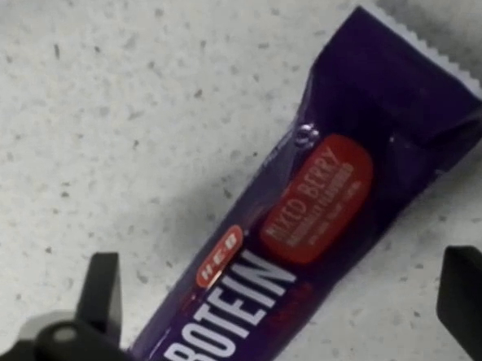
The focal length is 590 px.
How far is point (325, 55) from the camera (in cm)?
14.3
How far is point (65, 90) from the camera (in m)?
0.163
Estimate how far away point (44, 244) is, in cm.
18.8
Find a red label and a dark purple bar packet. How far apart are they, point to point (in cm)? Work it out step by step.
Red label: at (309, 218), depth ≈ 15.5 cm
Dark purple bar packet: at (396, 112), depth ≈ 14.4 cm
Difference across the image ≈ 3.2 cm
Depth difference = 15.5 − 14.4 = 1.1 cm
Distance = √(difference across the image² + depth difference²) = √(3.2² + 1.1²) = 3.4 cm
